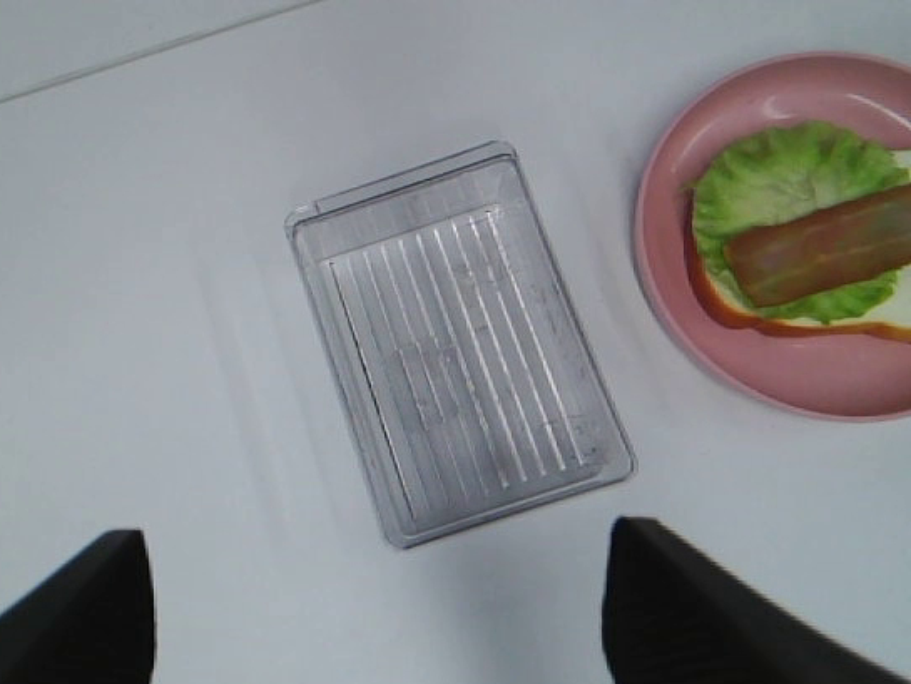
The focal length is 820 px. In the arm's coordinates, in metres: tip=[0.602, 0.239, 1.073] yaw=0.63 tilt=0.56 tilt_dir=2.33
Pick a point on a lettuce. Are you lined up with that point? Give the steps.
Lettuce: at (779, 174)
Spot straight below the gripper: (408, 539)
Gap right in the picture ~ 0.202 m
Gap up in the picture ~ 0.197 m
Picture right, in the arm's axes = (cos(yaw), sin(yaw)) = (cos(0.63), sin(0.63)) = (0.808, 0.589)
Picture up, in the arm's axes = (-sin(yaw), cos(yaw)) = (-0.589, 0.808)
Move = gap right * picture right + gap up * picture up = 0.202 * (0.808, 0.589) + 0.197 * (-0.589, 0.808) = (0.047, 0.278) m
New position = tip + move = (0.602, 0.239) + (0.047, 0.278) = (0.649, 0.517) m
Length of the move = sqrt(0.047**2 + 0.278**2) = 0.282 m
Lined up (within 0.02 m)? 0.282 >= 0.02, so no
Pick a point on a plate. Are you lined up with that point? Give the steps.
Plate: at (849, 377)
Spot straight below the gripper: (408, 539)
Gap right in the picture ~ 0.237 m
Gap up in the picture ~ 0.089 m
Picture right, in the arm's axes = (cos(yaw), sin(yaw)) = (cos(0.63), sin(0.63)) = (0.808, 0.589)
Picture up, in the arm's axes = (-sin(yaw), cos(yaw)) = (-0.589, 0.808)
Move = gap right * picture right + gap up * picture up = 0.237 * (0.808, 0.589) + 0.089 * (-0.589, 0.808) = (0.139, 0.212) m
New position = tip + move = (0.602, 0.239) + (0.139, 0.212) = (0.741, 0.451) m
Length of the move = sqrt(0.139**2 + 0.212**2) = 0.254 m
Lined up (within 0.02 m)? 0.254 >= 0.02, so no
